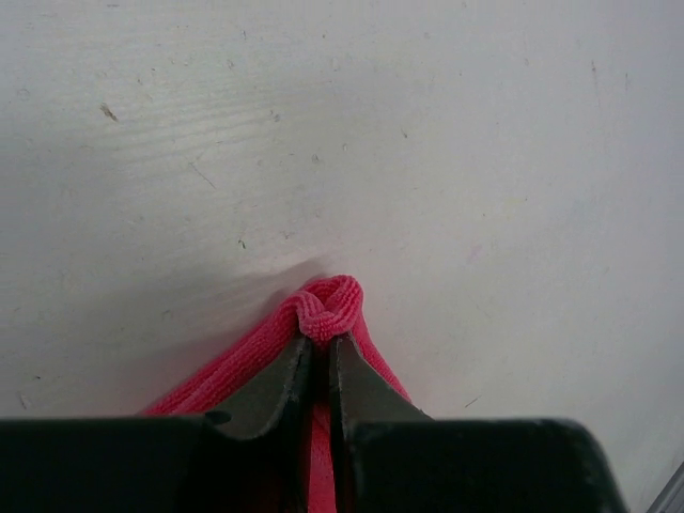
### Which object lies further away from the lens, the point at (235, 117) or the point at (30, 338)? Answer in JSON.
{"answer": "point at (235, 117)"}

### what depth is the point at (276, 72) at
(Unit: centimeters) Answer in JSON.
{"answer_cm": 13.7}

### Camera distance of the point at (203, 286) (centimeters)? Answer in JSON.
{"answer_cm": 13.5}

### The point at (82, 27) vs the point at (433, 415), which is nearer the lens? Answer in JSON.
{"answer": "point at (82, 27)"}

### Is the separation between the point at (117, 258) and the camera under 20 centimetres? Answer in JSON.
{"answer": true}

